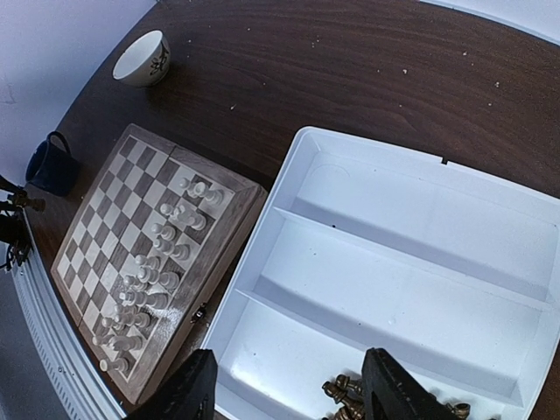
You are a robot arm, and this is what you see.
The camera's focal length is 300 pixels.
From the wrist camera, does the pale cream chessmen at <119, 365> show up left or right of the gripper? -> Left.
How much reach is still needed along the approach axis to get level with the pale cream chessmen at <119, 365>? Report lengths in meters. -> Approx. 0.108 meters.
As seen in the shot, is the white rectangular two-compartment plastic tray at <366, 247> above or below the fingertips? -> Above.
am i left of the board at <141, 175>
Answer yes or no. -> No.
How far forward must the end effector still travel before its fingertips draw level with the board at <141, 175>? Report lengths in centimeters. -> Approx. 28.4 centimeters.
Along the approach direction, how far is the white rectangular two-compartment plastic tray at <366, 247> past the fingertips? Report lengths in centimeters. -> Approx. 14.9 centimeters.
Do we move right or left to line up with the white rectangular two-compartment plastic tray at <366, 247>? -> Right.
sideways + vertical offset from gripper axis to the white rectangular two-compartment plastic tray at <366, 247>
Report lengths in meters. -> 0.067 meters right and 0.042 meters down.
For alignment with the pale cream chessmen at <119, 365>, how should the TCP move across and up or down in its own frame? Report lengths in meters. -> 0.186 meters left and 0.179 meters down.
